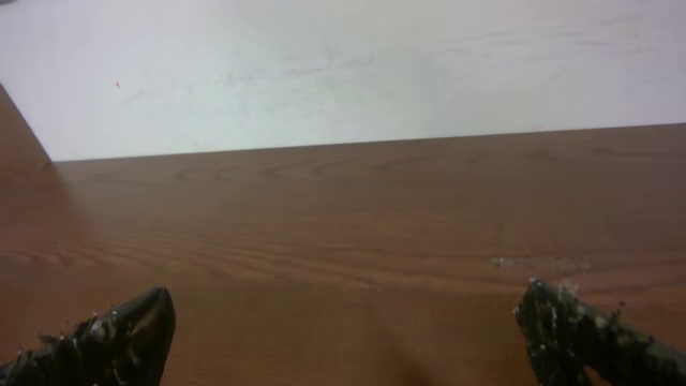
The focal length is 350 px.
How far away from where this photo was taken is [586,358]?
0.233 ft

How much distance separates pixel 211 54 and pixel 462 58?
0.446 meters

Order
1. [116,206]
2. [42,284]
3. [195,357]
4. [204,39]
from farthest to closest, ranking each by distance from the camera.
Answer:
[204,39] → [116,206] → [42,284] → [195,357]

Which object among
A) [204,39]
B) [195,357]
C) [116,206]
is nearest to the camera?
[195,357]

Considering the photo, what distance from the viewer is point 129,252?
1.493ft

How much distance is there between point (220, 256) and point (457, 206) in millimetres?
287

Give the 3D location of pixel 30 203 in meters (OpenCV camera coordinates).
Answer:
(-0.603, 0.022, 0.671)

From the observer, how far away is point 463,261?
1.102 feet

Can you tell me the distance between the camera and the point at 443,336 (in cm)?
27.2

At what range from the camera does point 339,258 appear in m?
0.372

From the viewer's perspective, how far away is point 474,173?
466 mm

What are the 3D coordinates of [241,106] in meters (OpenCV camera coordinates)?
(-0.194, -0.168, 0.687)

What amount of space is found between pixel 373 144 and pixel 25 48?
80.2 cm

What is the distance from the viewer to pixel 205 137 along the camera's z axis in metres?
0.753

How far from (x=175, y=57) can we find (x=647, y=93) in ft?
2.597

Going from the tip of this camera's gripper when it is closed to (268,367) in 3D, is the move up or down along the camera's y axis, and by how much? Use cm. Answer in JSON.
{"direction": "down", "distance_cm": 10.6}

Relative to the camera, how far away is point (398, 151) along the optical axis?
0.567m

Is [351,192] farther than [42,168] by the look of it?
No

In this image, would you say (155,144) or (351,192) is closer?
(351,192)

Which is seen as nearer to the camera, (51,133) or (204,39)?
(204,39)

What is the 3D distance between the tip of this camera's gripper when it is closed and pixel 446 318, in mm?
221

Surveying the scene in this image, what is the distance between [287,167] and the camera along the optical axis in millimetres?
591

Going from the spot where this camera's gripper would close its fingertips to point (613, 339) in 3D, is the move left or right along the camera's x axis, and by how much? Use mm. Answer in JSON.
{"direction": "right", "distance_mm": 51}

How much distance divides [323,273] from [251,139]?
1.467 feet

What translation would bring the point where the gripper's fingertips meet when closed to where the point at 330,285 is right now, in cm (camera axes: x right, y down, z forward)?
(-0.9, 5.7, 24.5)

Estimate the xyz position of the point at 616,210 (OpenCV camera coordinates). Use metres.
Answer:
(0.285, 0.020, 0.355)

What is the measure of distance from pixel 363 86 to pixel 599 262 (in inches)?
16.83
